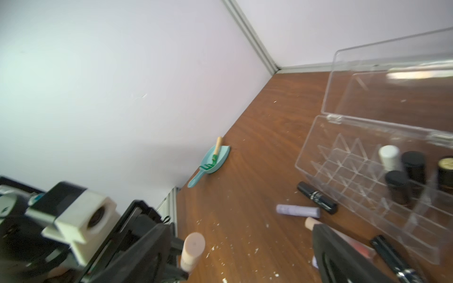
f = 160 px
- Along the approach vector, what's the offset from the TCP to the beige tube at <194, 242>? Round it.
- 1 inch
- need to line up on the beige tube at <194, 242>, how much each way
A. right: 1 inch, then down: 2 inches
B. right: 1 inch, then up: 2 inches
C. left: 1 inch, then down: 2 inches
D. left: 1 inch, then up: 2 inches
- C. left: 1 inch, then down: 2 inches
